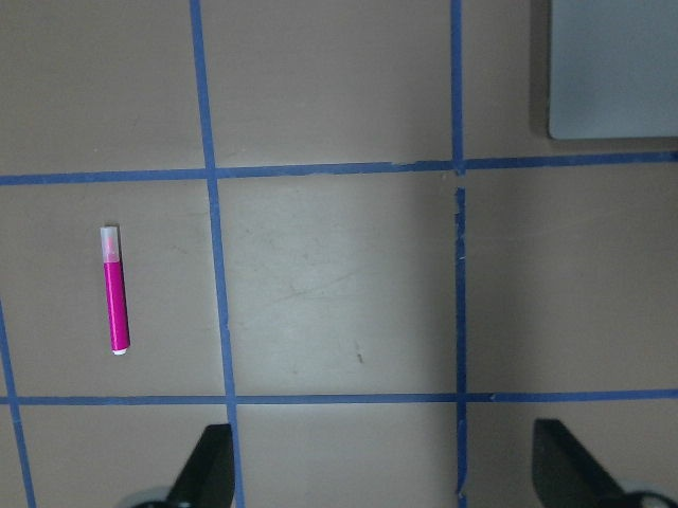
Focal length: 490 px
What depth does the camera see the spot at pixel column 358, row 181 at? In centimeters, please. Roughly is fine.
Somewhere near 48 cm.
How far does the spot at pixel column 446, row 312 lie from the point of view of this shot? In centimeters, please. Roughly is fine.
Roughly 49 cm from the viewpoint.
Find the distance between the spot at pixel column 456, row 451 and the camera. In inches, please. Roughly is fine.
21 in from the camera.
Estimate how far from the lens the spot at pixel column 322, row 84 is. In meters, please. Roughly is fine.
0.46 m or so.
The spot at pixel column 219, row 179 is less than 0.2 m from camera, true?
no
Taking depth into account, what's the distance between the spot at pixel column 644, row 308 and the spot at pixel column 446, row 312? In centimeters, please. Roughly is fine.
Somewhere around 19 cm.
